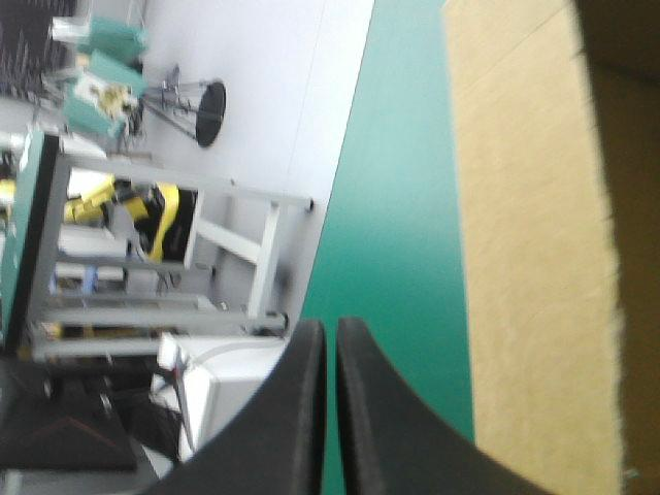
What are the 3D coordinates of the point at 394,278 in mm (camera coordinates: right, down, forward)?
(78, 65, 578)

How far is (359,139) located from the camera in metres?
0.676

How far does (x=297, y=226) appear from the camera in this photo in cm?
248.2

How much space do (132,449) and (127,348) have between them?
2.960 ft

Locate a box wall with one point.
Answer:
(527, 205)

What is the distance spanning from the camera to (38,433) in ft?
4.197

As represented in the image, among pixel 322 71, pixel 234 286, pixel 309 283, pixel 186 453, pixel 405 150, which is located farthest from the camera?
pixel 234 286

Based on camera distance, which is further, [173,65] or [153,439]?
[173,65]

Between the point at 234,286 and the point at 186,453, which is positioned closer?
the point at 186,453

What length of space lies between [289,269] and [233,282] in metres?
0.649

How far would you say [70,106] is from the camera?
3.312 meters

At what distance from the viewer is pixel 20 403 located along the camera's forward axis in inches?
54.21

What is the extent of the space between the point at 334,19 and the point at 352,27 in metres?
0.181

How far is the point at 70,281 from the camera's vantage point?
4253 mm

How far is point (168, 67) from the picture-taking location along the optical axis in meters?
4.812

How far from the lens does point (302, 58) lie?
264.9cm

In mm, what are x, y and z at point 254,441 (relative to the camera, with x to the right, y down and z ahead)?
(-10, 30, 70)

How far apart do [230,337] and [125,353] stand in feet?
1.747
